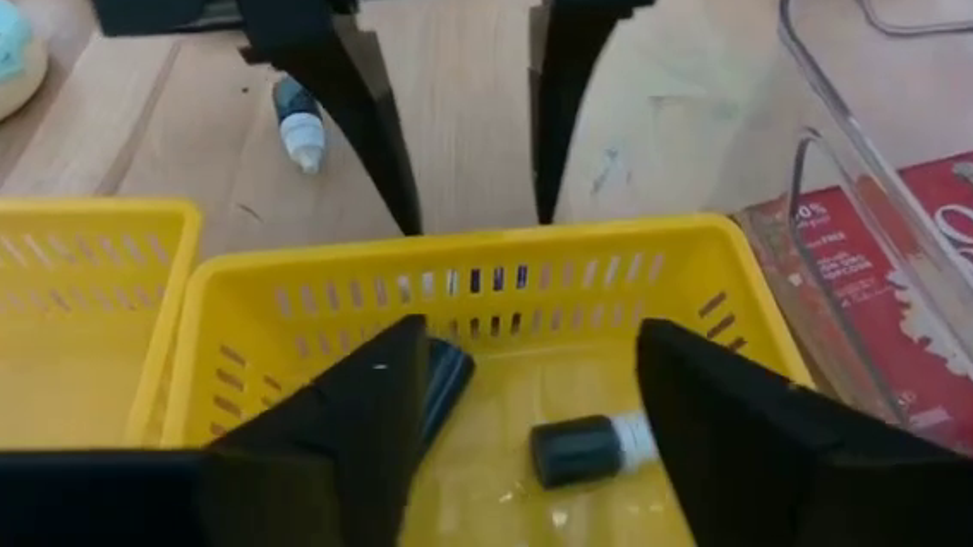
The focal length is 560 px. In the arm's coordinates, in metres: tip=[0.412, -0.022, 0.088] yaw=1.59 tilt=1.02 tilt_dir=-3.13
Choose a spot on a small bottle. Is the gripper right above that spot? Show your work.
Small bottle: pixel (594, 446)
Where the gripper would land: (505, 460)
Gap right in the picture ≈ 0.026 m
Gap up in the picture ≈ 0.001 m
Picture right, in the arm's axes = (cos(yaw), sin(yaw)) = (cos(1.59), sin(1.59)) = (-0.019, 1.000)
Picture up, in the arm's axes = (-sin(yaw), cos(yaw)) = (-1.000, -0.019)
Move = gap right · picture right + gap up · picture up = 0.026 · (-0.019, 1.000) + 0.001 · (-1.000, -0.019) = (-0.001, 0.026) m
Goal = tip + move = (0.412, -0.022) + (-0.001, 0.026) = (0.411, 0.004) m
Length of the move = √((-0.001)² + 0.026²) = 0.026 m
Lined up (within 0.02 m)? 0.026 ≥ 0.02, so no
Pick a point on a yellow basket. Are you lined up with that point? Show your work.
Yellow basket: pixel (539, 295)
Where the gripper would land: (505, 460)
Gap right in the picture ≈ 0.010 m
Gap up in the picture ≈ 0.041 m
Picture right, in the arm's axes = (cos(yaw), sin(yaw)) = (cos(1.59), sin(1.59)) = (-0.019, 1.000)
Picture up, in the arm's axes = (-sin(yaw), cos(yaw)) = (-1.000, -0.019)
Move = gap right · picture right + gap up · picture up = 0.010 · (-0.019, 1.000) + 0.041 · (-1.000, -0.019) = (-0.041, 0.009) m
Goal = tip + move = (0.412, -0.022) + (-0.041, 0.009) = (0.371, -0.013) m
Length of the move = √((-0.041)² + 0.009²) = 0.042 m
Lined up (within 0.02 m)? 0.042 ≥ 0.02, so no
